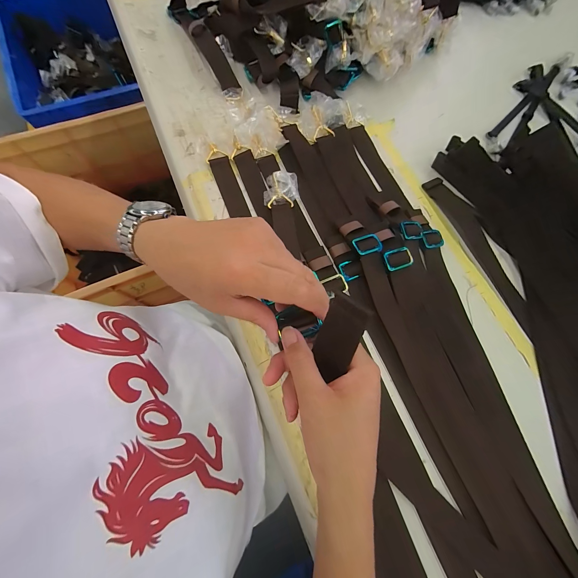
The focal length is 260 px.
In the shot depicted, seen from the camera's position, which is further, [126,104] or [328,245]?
[126,104]

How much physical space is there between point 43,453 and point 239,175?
17.40 inches

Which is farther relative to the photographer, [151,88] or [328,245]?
[151,88]

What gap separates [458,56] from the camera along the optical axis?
59.0cm

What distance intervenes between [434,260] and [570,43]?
69.9 centimetres

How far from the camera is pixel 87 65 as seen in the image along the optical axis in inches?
40.27

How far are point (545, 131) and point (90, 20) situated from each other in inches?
66.85

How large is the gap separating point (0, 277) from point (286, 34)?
0.600 meters

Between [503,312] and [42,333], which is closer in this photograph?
[42,333]

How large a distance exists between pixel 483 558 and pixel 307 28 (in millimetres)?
845

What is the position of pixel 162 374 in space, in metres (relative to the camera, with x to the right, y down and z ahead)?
(-0.124, 0.084, 0.257)

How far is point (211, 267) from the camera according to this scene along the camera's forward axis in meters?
0.197

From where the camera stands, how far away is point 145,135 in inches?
39.49

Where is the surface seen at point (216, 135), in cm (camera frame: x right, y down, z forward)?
(-13.3, -28.2, 48.1)

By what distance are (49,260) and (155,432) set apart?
22.6 cm

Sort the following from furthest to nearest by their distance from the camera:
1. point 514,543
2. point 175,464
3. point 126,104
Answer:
point 126,104, point 514,543, point 175,464

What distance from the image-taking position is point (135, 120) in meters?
0.938

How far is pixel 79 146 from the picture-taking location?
3.126ft

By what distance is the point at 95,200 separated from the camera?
0.280 metres

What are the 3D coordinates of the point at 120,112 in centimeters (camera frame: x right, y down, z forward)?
(-57.8, -60.5, 89.7)

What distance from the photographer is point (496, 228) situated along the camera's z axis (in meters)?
0.457

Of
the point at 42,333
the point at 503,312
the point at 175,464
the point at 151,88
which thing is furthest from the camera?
the point at 151,88

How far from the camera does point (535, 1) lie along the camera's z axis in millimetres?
632
